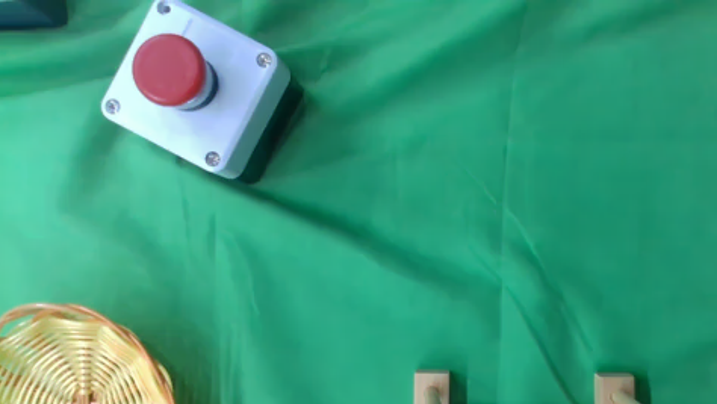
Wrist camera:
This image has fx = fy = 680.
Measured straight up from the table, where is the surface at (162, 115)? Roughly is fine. Its height is 66 mm.
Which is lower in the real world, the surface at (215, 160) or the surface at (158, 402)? The surface at (158, 402) is lower.
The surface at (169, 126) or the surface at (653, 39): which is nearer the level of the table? It's the surface at (653, 39).
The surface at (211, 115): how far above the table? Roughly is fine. It's 66 mm up.
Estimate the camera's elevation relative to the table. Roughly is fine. It's 425 mm up.
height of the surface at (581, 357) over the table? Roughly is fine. Its height is 0 mm.
